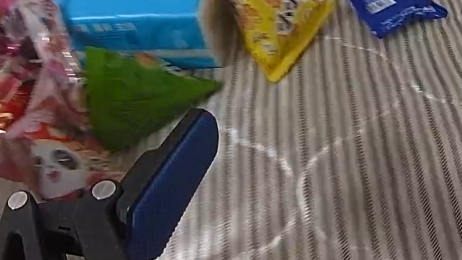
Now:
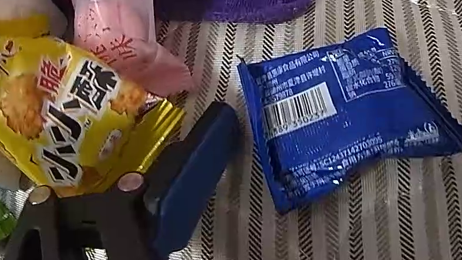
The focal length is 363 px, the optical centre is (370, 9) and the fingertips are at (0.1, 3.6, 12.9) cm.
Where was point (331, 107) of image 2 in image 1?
[392, 1]
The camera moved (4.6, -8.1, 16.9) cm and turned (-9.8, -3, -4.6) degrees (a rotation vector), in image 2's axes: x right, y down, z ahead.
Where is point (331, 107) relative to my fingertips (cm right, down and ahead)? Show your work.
Same point in image 1: (392, 1)
Lens distortion: small
Without the rotation = (392, 1) rotated by (9.8, 3, 4.6) degrees = (415, -59)
Disparity in y = -59 - 107 = -166 px
Pixels from centre = -59 - 9 = -68 px
Depth = (focal length * move down - pixels from centre * move ahead) / disparity = (363 * (-8.1) - (-68) * 16.9) / (-166) = (-2940.3 - (-1149.2)) / (-166) = -1791.1 / (-166) = 10.8 cm
Right of the camera = (x - centre x) * depth / focal length = (331 - 370) * 10.8 / 363 = -1.2 cm
Down from the camera = (y - centre y) * depth / focal length = (107 - 9) * 10.8 / 363 = 2.9 cm
Offset = (right, down, depth) - fingertips = (-1.2, 2.9, 10.8) - (0.1, 3.6, 12.9) = (-1.3, -0.7, -2.1) cm
If I closed now, would that point be between the fingertips? maybe
